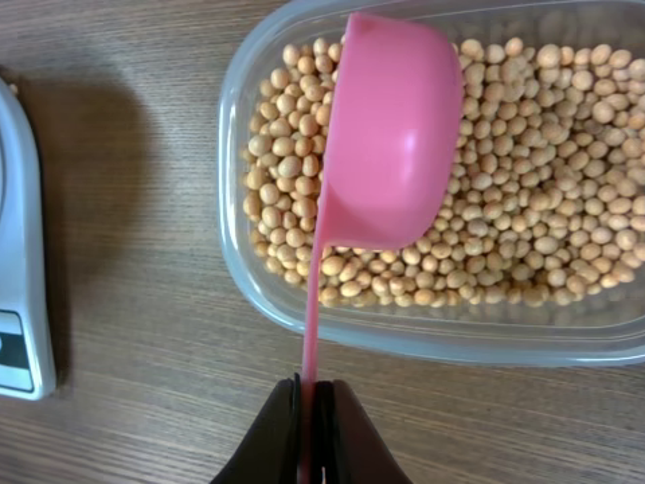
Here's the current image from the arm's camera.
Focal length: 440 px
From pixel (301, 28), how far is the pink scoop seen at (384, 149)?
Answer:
Around 0.065 m
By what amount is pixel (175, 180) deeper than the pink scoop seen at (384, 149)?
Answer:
Around 0.136 m
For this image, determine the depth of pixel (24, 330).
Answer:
Around 0.262 m
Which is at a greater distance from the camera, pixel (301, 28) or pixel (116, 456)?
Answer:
Pixel (116, 456)
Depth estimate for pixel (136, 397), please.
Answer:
Around 0.266 m
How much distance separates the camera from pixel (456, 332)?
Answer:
Around 0.142 m
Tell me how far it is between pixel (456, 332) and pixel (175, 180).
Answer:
Around 0.176 m
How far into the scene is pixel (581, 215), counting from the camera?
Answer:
Around 0.162 m
